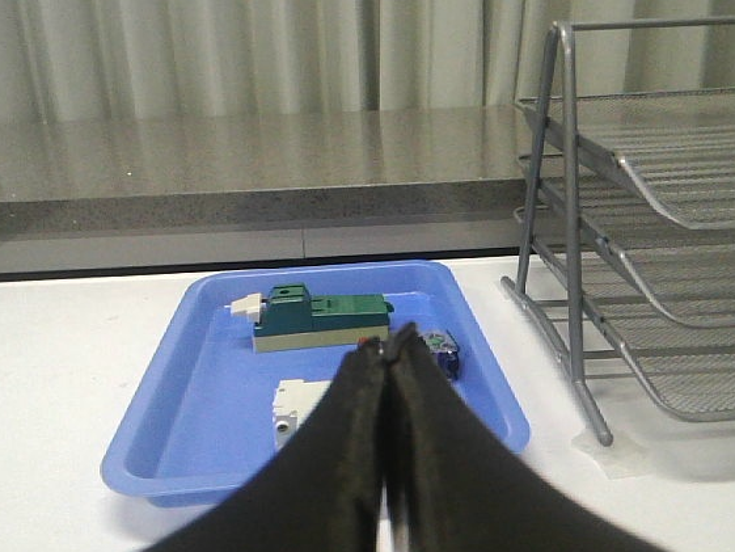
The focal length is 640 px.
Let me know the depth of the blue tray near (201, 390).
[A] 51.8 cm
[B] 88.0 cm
[A]

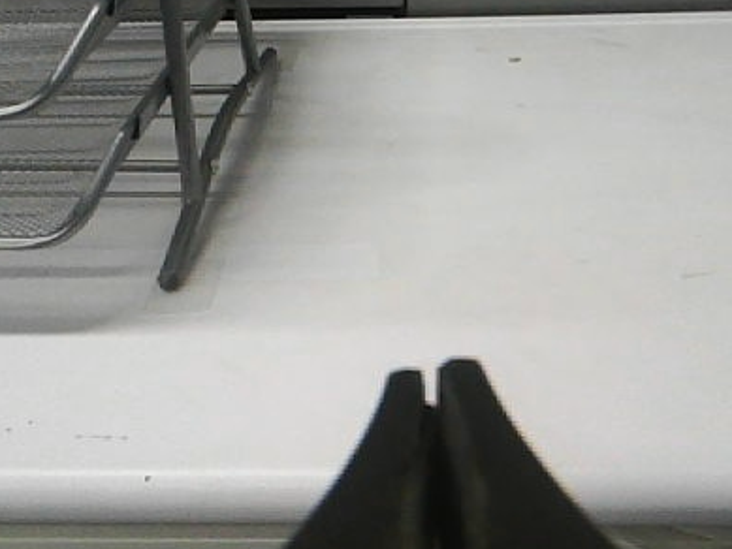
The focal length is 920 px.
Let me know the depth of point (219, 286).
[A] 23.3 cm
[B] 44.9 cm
[B]

